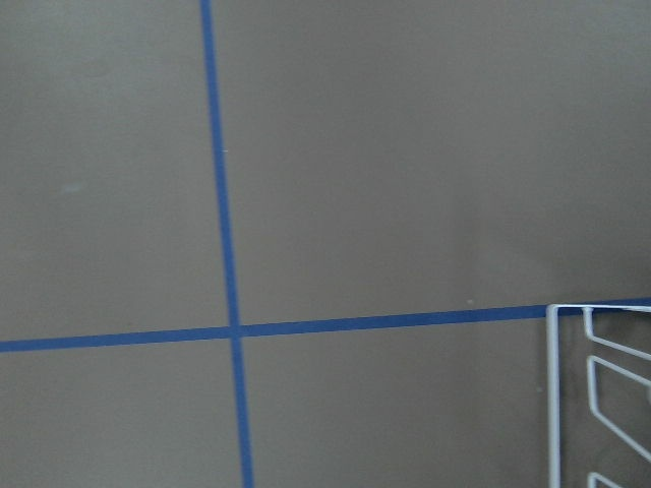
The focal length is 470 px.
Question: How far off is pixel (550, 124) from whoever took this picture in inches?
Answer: About 15.3 inches.

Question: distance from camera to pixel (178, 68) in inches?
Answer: That's 17.1 inches.

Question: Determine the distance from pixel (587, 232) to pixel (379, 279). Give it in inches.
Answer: It comes to 6.7 inches.

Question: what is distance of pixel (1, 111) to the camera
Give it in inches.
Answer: Roughly 17.9 inches from the viewpoint.

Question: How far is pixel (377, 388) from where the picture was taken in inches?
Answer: Maybe 15.5 inches.

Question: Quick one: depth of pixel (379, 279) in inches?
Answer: Close to 15.7 inches.

